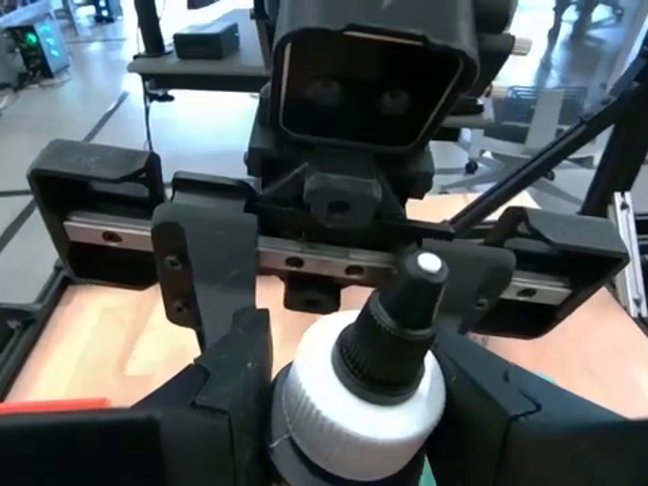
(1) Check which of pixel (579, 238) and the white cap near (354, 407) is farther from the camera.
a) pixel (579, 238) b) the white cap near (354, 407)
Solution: a) pixel (579, 238)
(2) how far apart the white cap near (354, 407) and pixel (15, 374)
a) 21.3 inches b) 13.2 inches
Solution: a) 21.3 inches
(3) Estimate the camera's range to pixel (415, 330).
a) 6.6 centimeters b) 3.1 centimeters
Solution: a) 6.6 centimeters
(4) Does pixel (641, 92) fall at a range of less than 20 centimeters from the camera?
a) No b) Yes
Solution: a) No
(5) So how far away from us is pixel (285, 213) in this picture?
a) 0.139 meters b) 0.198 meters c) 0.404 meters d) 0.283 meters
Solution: a) 0.139 meters
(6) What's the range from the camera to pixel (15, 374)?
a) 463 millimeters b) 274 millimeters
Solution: a) 463 millimeters
